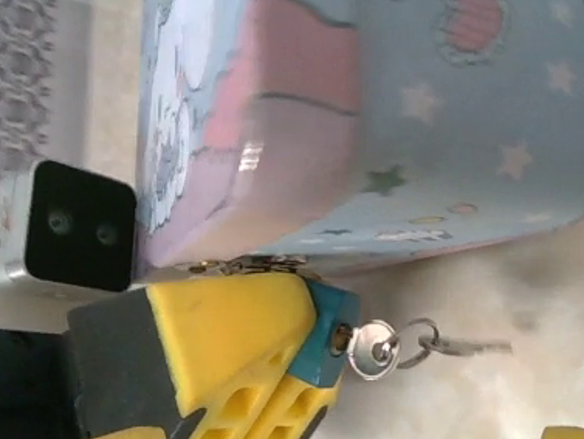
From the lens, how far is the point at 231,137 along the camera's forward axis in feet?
0.293

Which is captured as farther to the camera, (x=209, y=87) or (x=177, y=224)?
(x=177, y=224)

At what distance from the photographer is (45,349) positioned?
182mm

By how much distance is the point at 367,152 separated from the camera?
8.9 cm

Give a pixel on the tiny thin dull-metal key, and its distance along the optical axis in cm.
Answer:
(474,346), 17.9 cm

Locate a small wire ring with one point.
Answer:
(425, 349)

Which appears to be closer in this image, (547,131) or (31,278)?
(547,131)

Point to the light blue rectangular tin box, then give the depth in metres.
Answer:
(474, 81), 0.094 metres

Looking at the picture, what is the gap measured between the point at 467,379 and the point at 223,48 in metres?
0.131

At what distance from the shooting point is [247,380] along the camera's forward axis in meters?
0.143

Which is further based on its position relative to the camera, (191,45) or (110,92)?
(110,92)

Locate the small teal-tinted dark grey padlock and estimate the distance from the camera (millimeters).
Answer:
(326, 335), 148 millimeters

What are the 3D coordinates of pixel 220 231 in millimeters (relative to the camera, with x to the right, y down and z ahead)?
(-12, 2, 110)

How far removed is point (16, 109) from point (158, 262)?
66.4cm

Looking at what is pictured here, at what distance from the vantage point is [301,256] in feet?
0.489

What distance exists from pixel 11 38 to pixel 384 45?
78.2 centimetres

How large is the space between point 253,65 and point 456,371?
134 mm

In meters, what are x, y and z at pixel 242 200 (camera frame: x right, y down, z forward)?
(-0.007, -0.003, 0.092)

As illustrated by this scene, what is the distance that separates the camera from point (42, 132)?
760 millimetres

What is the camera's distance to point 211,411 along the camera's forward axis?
0.141 metres

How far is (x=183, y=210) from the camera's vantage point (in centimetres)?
12.8
